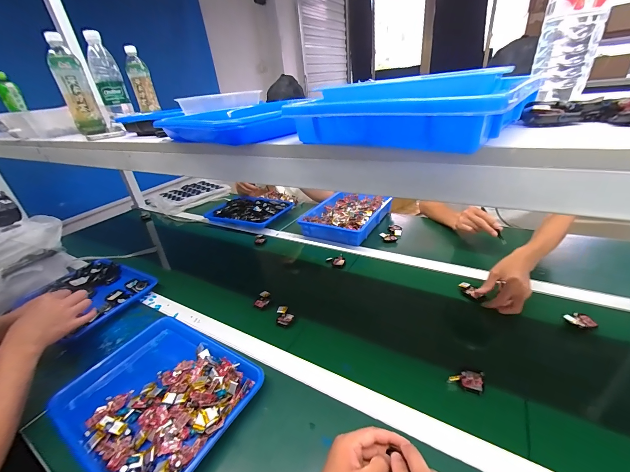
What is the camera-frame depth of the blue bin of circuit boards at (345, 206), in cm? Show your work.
Opposite edges: (297, 223), (393, 198)
Physical size across the line of sight: about 37.9 cm
Size in the image = sqrt((393 - 297)^2 + (223 - 198)^2) = 99 px
Focal length: about 280 px
Distance = focal length * physical size / size in the image = 280 * 37.9 / 99 = 107.2 cm
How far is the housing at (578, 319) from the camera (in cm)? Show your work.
Opposite edges: (563, 316), (598, 325)
Physical size across the line of sight: about 7.4 cm
Size in the image = sqrt((598 - 563)^2 + (325 - 316)^2) = 36 px
Distance = focal length * physical size / size in the image = 280 * 7.4 / 36 = 57.6 cm
